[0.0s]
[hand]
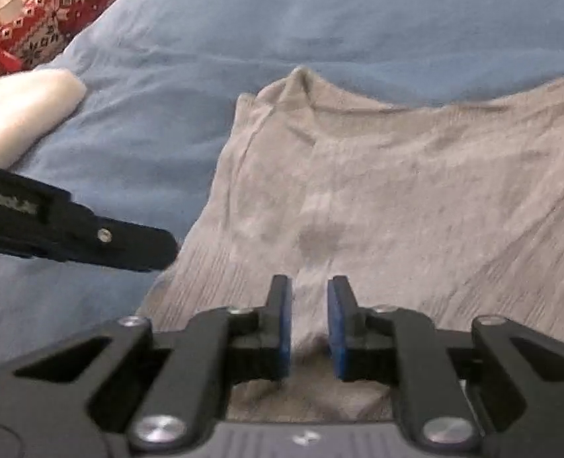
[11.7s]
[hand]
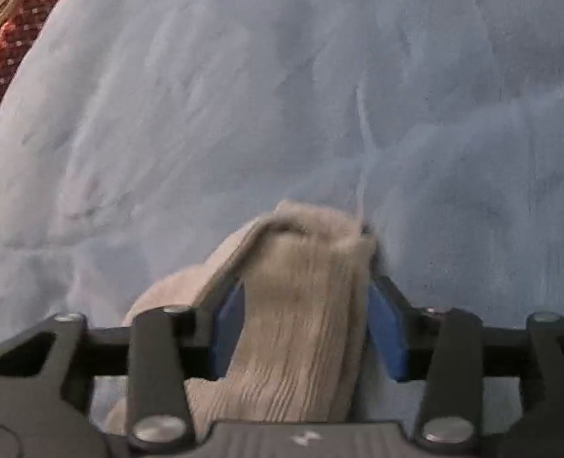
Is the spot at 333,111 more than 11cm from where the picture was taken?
yes
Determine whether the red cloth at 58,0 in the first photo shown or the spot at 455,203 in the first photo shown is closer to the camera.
spot at 455,203 in the first photo shown
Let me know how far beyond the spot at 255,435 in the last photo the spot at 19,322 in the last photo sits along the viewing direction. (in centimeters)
28.9
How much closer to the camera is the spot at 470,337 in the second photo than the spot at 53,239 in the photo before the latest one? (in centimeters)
7.7
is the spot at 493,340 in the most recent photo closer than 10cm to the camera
yes
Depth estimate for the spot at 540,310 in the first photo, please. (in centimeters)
16.0
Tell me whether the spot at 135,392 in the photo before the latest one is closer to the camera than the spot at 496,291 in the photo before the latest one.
yes
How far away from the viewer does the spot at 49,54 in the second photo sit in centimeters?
61.2
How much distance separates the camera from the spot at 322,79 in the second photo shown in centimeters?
23.2
